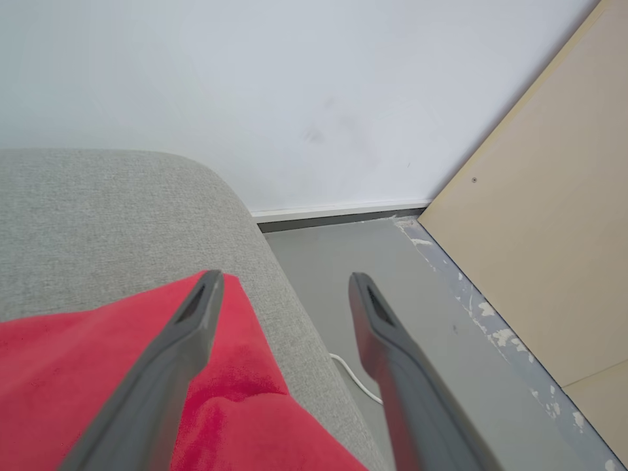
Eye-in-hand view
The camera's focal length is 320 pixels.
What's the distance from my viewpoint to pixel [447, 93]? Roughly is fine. 70 cm
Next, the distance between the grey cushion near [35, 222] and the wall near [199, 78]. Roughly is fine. 29 cm
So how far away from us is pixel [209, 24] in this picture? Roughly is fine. 38 cm
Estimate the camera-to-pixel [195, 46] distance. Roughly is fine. 39 cm
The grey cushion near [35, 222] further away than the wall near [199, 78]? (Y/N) N
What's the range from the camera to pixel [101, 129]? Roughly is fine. 40 cm
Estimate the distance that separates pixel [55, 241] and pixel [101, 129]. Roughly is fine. 25 cm
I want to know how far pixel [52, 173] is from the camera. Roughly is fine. 26 cm
